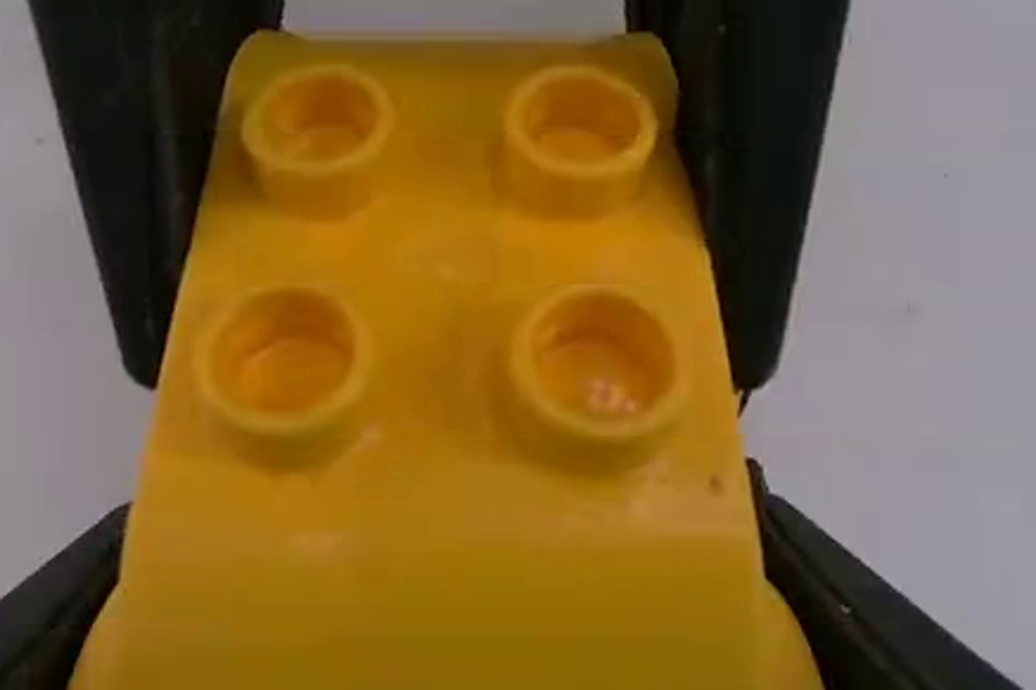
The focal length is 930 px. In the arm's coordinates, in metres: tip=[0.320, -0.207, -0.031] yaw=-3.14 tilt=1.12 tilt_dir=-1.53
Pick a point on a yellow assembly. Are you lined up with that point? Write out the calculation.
Yellow assembly: pixel (437, 468)
Where the gripper would land if lowered straight down: (449, 551)
Offset right in the image ≈ 0.002 m
Offset up in the image ≈ -0.010 m (measured parallel to the ground, though from here the point appears above the landing spot)
Image right, in the arm's axes = (cos(yaw), sin(yaw)) = (cos(-3.14), sin(-3.14)) = (-1.000, -0.002)
Image up, in the arm's axes = (-sin(yaw), cos(yaw)) = (0.002, -1.000)
Move = offset right × image right + offset up × image up = 0.002 × (-1.000, -0.002) + (-0.010) × (0.002, -1.000) = (-0.002, 0.010) m
Target = tip + move = (0.320, -0.207) + (-0.002, 0.010) = (0.318, -0.197) m
Distance to move = √((-0.002)² + 0.010²) = 0.010 m
Lined up (within 0.02 m)? 0.010 < 0.02, so yes
